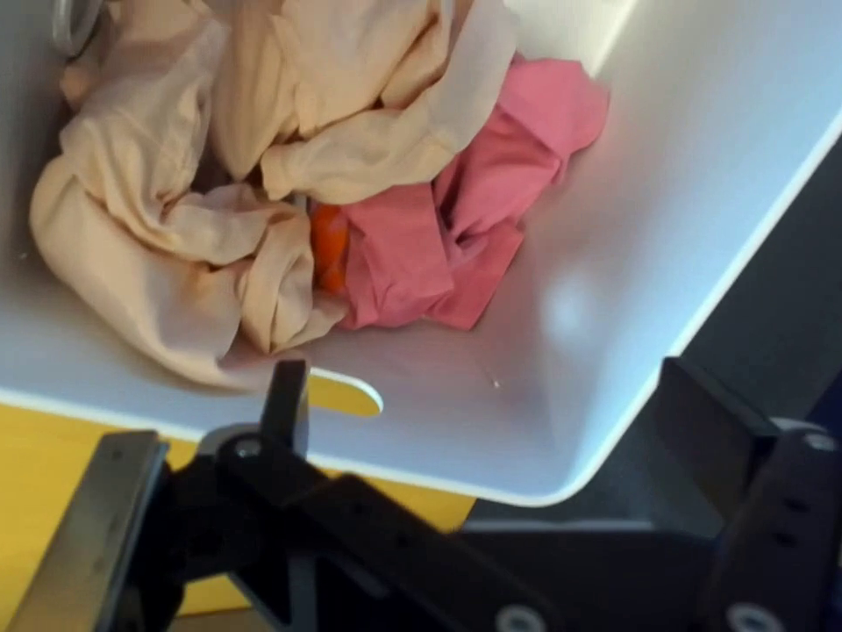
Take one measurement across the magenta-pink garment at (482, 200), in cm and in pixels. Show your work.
Actual span ≈ 17.8 cm
Opposite edges: (349, 304), (608, 102)
Span in the image = √((608 - 349)² + (304 - 102)²) = 328 px
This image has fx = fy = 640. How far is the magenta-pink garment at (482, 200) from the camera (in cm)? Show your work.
Distance = focal length × actual span / span in the image = 640 × 17.8 / 328 = 34.7 cm
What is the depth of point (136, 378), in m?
0.27
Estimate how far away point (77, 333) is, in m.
0.28
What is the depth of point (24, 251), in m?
0.28
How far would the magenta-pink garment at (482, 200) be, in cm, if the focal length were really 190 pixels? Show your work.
Distance = focal length × actual span / span in the image = 190 × 17.8 / 328 = 10.3 cm
